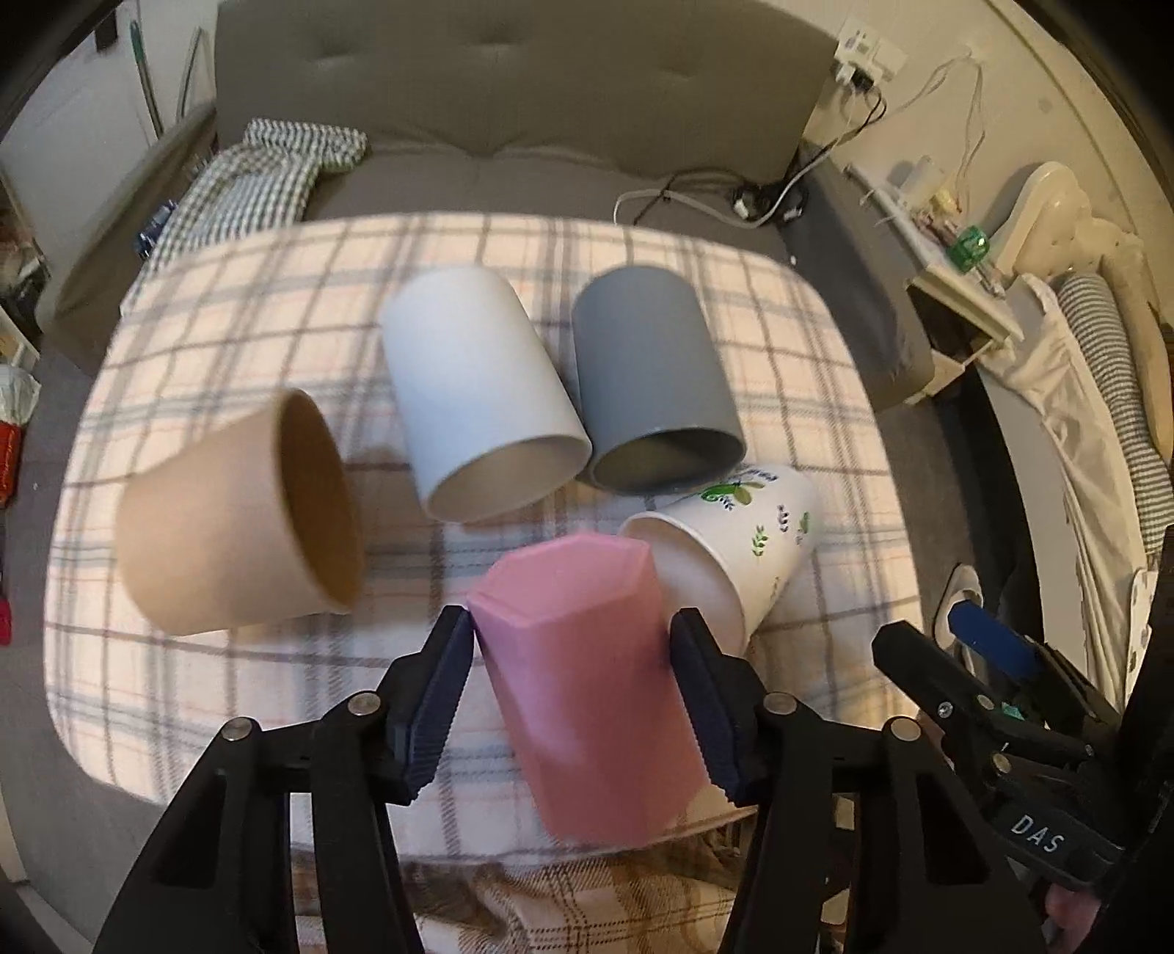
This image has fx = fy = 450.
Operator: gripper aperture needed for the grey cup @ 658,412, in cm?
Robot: 6.6 cm
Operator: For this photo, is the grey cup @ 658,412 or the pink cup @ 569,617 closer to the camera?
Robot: the pink cup
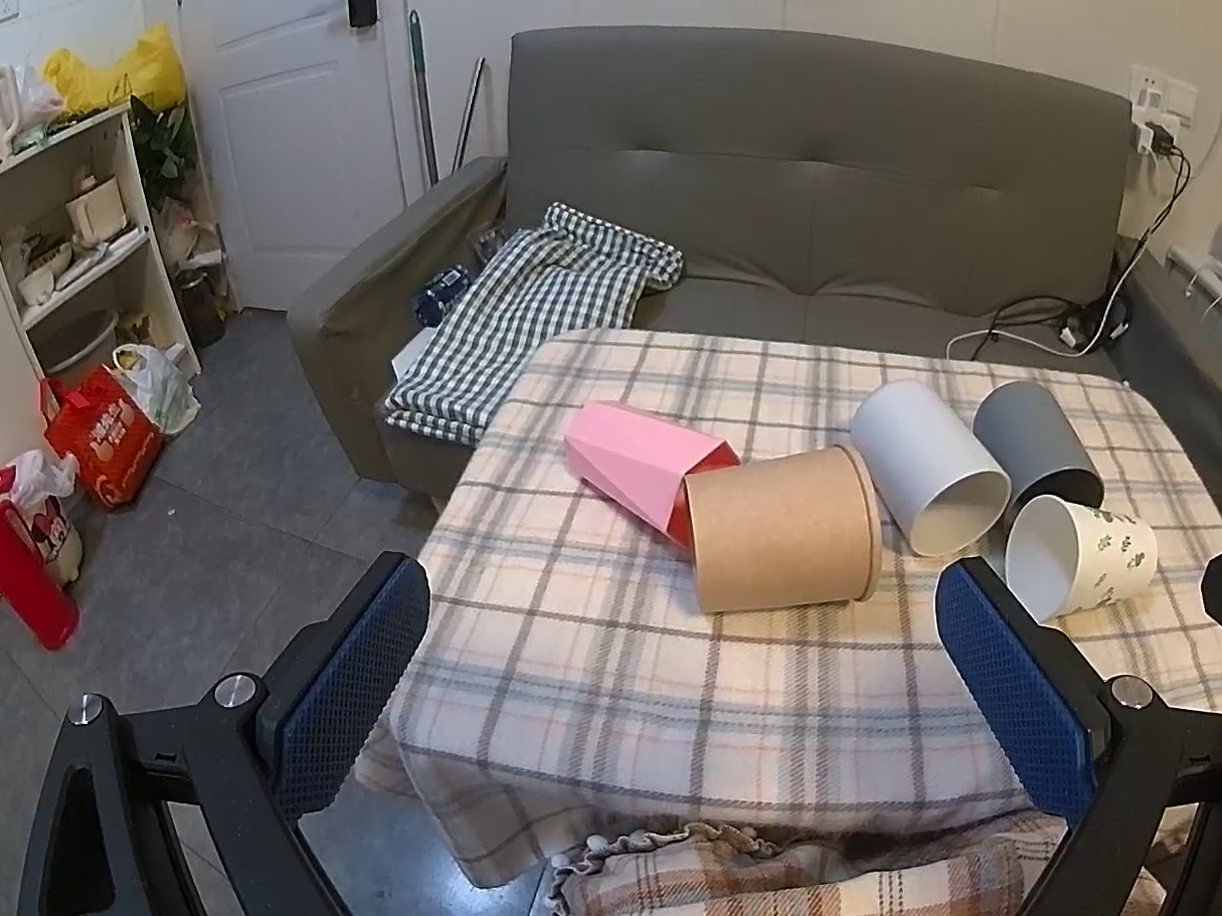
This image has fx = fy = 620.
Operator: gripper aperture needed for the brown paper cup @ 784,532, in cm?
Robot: 9.0 cm
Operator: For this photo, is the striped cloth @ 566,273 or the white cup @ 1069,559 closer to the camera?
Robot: the white cup
